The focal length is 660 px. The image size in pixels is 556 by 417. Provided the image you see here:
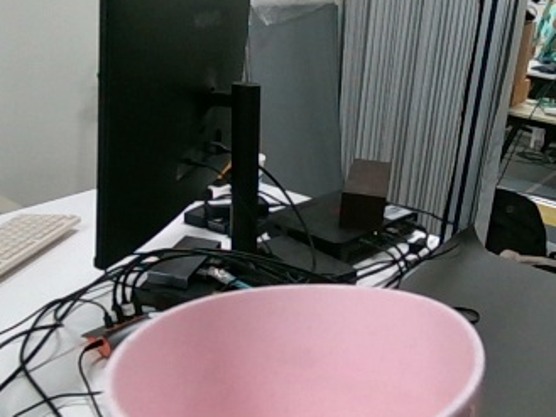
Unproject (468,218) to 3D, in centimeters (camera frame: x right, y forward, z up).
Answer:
(37.8, 126.2, -2.0)

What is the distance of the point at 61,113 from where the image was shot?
263.3 centimetres

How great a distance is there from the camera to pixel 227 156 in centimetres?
112.9

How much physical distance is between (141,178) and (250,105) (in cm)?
21.7

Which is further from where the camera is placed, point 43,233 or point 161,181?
point 43,233

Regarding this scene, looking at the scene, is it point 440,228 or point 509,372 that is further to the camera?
point 440,228

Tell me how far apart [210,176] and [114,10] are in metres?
0.408

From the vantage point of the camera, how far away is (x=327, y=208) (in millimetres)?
1285

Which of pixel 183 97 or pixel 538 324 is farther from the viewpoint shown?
pixel 538 324

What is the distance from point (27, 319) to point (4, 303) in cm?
6.7

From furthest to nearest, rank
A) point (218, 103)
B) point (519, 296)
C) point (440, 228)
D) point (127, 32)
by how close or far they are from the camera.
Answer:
point (440, 228) → point (519, 296) → point (218, 103) → point (127, 32)

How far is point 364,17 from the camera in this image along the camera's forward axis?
257.5 centimetres

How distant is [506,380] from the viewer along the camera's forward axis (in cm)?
85.3

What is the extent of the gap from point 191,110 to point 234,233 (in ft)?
0.671

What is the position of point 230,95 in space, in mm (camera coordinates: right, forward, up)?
(-66, 966, 163)

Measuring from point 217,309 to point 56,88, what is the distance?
103.20 inches

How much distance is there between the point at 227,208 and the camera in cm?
131.9

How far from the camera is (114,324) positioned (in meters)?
0.919

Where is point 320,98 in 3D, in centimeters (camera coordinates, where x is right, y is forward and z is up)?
(17.5, 264.9, 44.1)

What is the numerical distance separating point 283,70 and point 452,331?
2341 mm

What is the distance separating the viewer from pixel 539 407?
31.44 inches

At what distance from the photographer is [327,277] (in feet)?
3.372

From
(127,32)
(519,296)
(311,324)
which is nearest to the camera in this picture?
(311,324)
